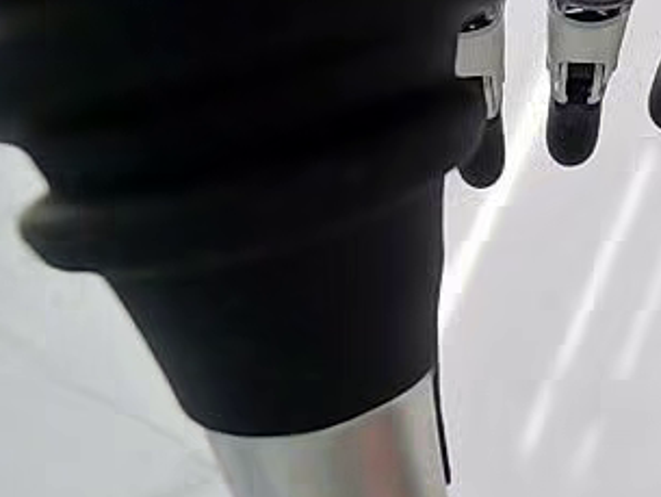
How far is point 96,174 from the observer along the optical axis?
55 millimetres

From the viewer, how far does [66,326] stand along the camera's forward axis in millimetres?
666

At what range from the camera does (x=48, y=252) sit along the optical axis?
0.203ft

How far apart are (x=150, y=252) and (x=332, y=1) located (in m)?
0.02

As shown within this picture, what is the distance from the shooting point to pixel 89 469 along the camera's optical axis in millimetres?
600

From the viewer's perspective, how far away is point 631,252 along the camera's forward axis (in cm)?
55.9

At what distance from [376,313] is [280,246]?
1.2cm

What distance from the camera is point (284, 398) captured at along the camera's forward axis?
0.203 feet

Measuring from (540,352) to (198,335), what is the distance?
1.785 feet

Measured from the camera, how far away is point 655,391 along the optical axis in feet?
1.68

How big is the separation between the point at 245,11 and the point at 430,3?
0.02 metres

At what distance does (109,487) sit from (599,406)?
435 mm

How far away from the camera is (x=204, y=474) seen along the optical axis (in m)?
0.56

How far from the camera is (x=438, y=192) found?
0.07 meters

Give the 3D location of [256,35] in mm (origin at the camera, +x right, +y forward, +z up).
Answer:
(-5, 53, 15)

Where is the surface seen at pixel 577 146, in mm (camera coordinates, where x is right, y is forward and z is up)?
(75, 199, 31)

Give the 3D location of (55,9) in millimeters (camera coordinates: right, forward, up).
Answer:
(-17, 50, 15)

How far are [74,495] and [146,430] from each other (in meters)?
0.09
